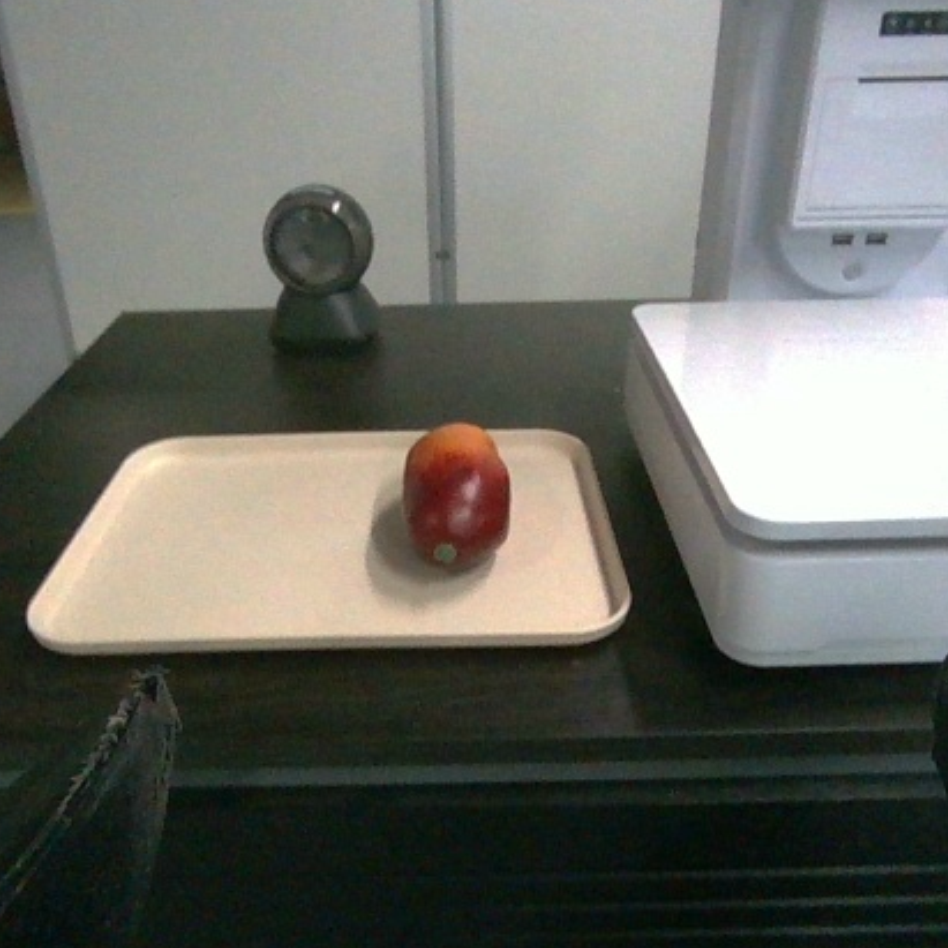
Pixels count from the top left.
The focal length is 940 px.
- How far is the beige tray at <238, 540> from the black checkout at <400, 727>, in mm?
- A straight line from the beige tray at <238, 540> to the black checkout at <400, 727> would be 183mm long.
- Roughly how long would you say the round barcode scanner at <321, 266> is, in mm?
- At full length, the round barcode scanner at <321, 266> measures close to 135mm.
- Tell me the width of the round barcode scanner at <321, 266> in the real world. Answer in mm.
- For the round barcode scanner at <321, 266>, the width is 83mm.
- I'm about to grab the dark red mango at <460, 492>. How wide is it, in mm?
- The dark red mango at <460, 492> is approximately 58mm in width.
- I need the actual distance from the round barcode scanner at <321, 266> to the dark red mango at <460, 492>, not the on-screen one. Answer in mm.
- The straight-line distance between the round barcode scanner at <321, 266> and the dark red mango at <460, 492> is 377mm.
